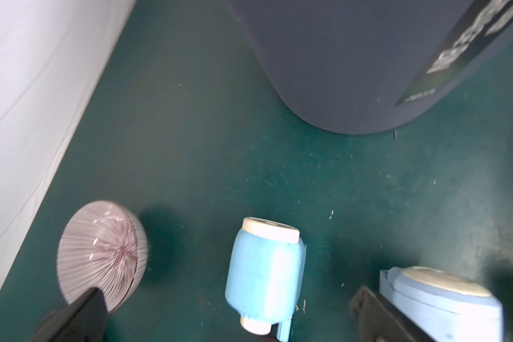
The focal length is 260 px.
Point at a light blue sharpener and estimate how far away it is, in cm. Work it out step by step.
Location: (267, 262)
Opposite edges: (229, 270), (300, 287)
Span in the image = √((300 - 229)² + (287 - 270)²) = 73 px
True span ≈ 6.0 cm
Depth = focal length × true span / span in the image = 260 × 6.0 / 73 = 21.4 cm
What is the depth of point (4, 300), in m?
0.397
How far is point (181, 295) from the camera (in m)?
0.303
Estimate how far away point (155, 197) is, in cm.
34.1
